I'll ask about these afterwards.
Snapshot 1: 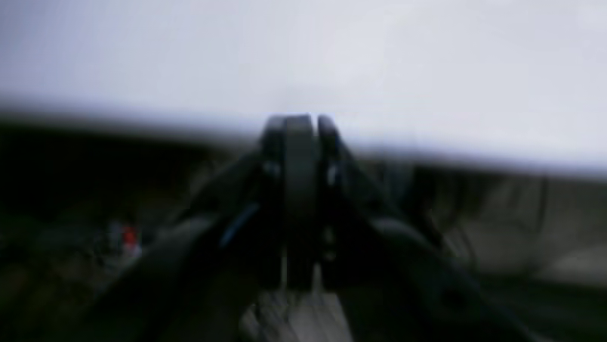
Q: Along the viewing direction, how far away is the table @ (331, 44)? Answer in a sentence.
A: The table @ (331, 44) has a depth from the camera of 17.3 cm.
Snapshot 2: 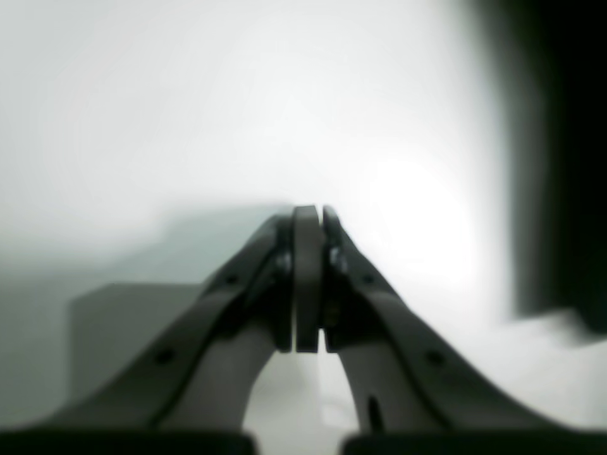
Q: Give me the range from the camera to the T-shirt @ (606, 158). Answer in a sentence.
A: Seen from the camera, the T-shirt @ (606, 158) lies at a depth of 13.6 cm.
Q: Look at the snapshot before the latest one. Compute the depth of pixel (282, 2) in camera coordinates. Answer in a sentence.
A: The camera is separated from pixel (282, 2) by 17.3 cm.
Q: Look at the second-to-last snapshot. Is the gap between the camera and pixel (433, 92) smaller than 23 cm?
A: yes
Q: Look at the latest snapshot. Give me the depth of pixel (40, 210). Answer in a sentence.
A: Pixel (40, 210) appears at a camera distance of 11.4 cm.
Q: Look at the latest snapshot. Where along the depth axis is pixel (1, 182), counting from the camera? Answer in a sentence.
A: Relative to the camera, pixel (1, 182) sits at a depth of 11.2 cm.
